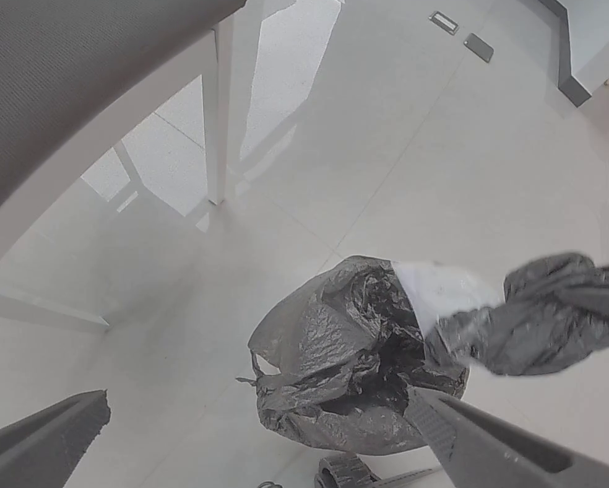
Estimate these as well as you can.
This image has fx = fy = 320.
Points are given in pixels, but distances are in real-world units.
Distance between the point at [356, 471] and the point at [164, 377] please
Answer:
Roughly 34.7 centimeters in a straight line.
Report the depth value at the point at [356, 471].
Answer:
It's about 42.5 centimeters away.
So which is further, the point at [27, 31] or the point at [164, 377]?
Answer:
The point at [164, 377].
